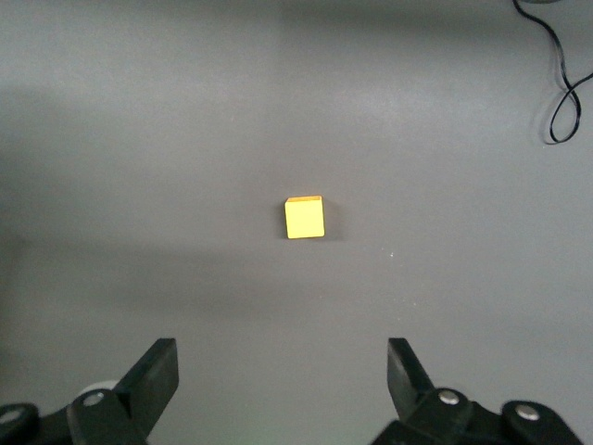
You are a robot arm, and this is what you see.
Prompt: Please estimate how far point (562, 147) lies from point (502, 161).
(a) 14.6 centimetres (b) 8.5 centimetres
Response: b

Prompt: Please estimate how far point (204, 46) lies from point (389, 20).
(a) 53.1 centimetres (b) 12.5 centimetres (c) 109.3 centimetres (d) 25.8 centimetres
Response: d

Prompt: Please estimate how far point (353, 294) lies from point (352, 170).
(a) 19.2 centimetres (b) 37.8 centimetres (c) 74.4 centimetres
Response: a

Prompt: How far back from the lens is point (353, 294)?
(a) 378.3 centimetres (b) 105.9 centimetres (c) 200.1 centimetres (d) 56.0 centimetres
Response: d

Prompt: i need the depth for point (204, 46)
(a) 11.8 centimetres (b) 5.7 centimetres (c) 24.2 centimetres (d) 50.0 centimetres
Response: d

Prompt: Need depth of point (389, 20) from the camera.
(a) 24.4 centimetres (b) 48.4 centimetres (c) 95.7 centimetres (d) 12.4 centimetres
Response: b

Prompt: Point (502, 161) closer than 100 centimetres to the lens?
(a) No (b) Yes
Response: b

